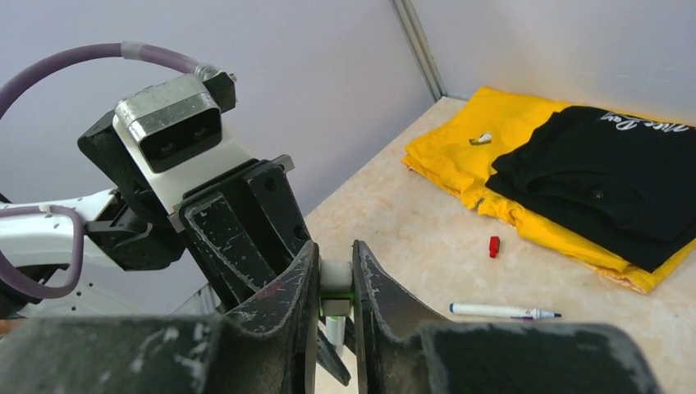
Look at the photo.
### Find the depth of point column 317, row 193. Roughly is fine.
From where the picture was taken, point column 317, row 193 is about 91cm away.

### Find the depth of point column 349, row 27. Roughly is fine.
From where the picture was taken, point column 349, row 27 is about 79cm away.

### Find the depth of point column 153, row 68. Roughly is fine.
From where the picture was taken, point column 153, row 68 is about 66cm away.

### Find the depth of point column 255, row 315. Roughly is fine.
From where the picture was taken, point column 255, row 315 is about 7cm away.

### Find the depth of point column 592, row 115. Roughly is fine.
From where the picture was taken, point column 592, row 115 is about 57cm away.

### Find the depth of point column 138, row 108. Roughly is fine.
From where the picture was taken, point column 138, row 108 is about 16cm away.

